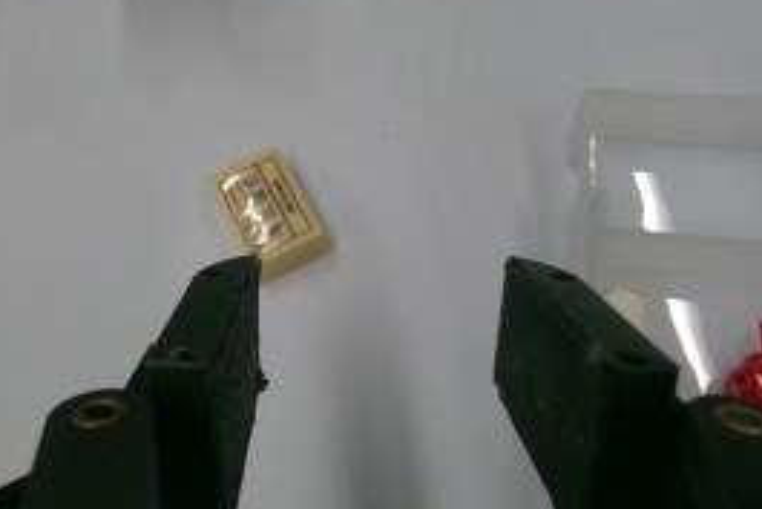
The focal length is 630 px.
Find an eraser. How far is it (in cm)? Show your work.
Location: (271, 214)
Edges: (245, 163), (296, 265)
Span in the image = √((296 - 245)² + (265 - 163)²) = 114 px
Physical span ≈ 3.4 cm
Distance = focal length × physical span / span in the image = 630 × 3.4 / 114 = 18.8 cm
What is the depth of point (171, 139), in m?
0.204
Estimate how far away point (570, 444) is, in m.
0.077
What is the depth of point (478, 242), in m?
0.176
